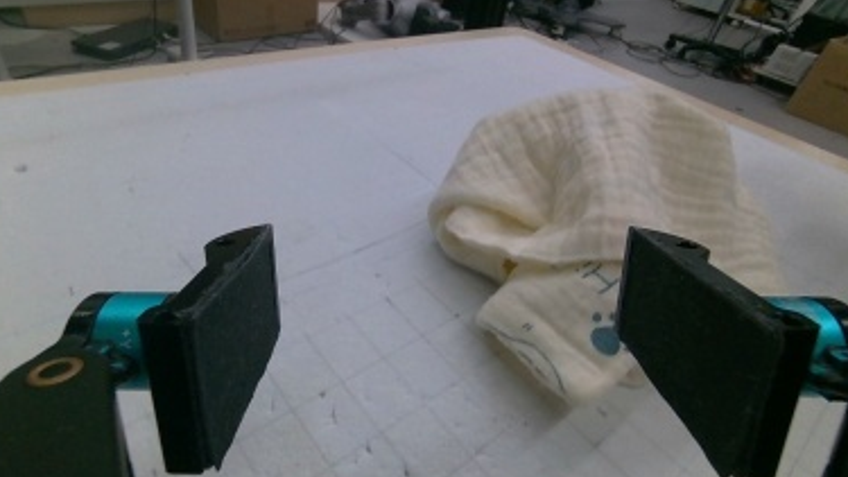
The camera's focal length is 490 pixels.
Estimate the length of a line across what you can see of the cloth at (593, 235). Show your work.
True size ≈ 11.7 cm
Endpoints: (498, 283), (733, 166)
Size in pixels = √((733 − 498)² + (283 − 166)²) = 263 px
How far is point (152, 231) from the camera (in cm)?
22.7
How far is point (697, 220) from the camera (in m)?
0.214
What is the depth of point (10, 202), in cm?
23.0
